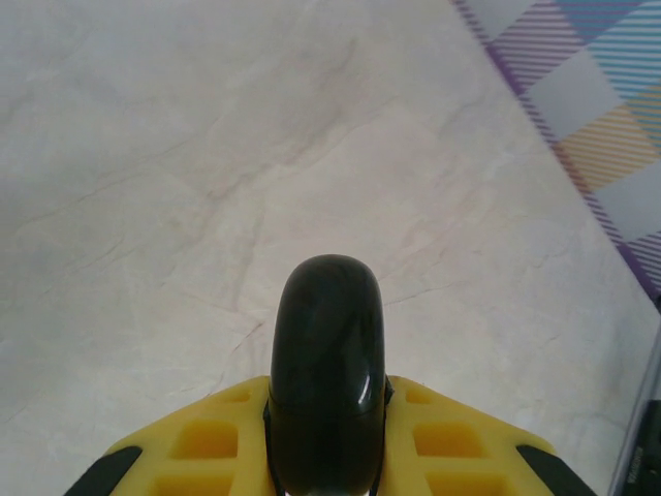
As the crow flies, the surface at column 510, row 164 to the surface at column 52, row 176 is 43.7 cm.
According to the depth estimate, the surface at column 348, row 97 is 35.2 cm from the camera.
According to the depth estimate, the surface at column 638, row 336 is 46.6 cm from the camera.
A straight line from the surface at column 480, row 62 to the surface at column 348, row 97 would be 26.7 cm long.
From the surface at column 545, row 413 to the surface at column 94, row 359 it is 33.7 cm.
